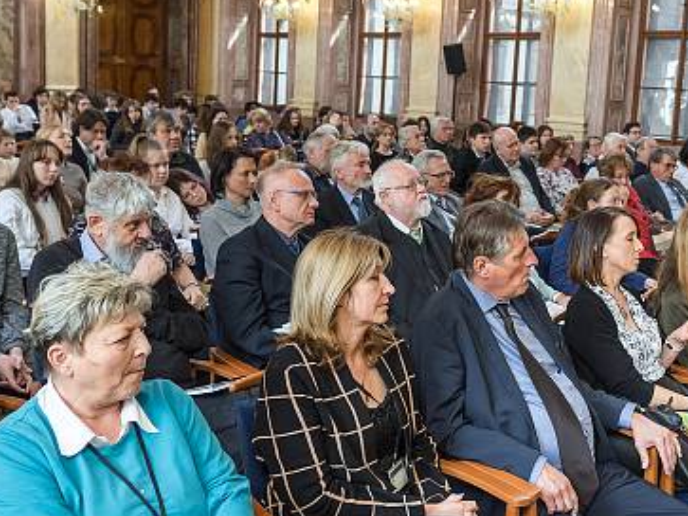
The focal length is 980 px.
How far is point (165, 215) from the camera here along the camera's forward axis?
5295 mm

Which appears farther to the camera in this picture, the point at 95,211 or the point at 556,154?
the point at 556,154

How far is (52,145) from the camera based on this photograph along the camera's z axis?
454 cm

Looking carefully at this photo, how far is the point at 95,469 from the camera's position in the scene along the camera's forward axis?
6.22 ft

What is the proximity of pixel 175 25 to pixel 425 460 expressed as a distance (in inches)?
601

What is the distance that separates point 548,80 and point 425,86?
2.07 metres

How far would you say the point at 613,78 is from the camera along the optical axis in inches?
437

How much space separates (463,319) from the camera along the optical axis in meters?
2.71

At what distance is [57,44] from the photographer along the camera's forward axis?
1498 cm

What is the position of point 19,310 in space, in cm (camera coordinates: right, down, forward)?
(-113, 18, 357)

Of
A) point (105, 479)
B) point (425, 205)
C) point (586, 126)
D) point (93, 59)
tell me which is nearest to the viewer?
point (105, 479)

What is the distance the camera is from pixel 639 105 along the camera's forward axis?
36.7ft

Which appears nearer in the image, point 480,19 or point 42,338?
point 42,338

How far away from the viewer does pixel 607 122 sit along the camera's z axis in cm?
1120

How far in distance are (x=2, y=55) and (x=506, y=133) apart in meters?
9.54

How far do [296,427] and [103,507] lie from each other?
1.75 feet

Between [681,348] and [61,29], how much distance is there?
525 inches

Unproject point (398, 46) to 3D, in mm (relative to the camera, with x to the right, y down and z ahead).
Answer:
(795, -3029, 13881)

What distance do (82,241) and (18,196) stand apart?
1.27 metres

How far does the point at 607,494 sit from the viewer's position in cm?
268

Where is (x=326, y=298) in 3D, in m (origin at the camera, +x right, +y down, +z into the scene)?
(-0.04, 0.10, 2.35)

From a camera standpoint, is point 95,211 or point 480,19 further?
point 480,19

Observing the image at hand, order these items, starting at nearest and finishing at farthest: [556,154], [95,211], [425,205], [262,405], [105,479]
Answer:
[105,479] < [262,405] < [95,211] < [425,205] < [556,154]
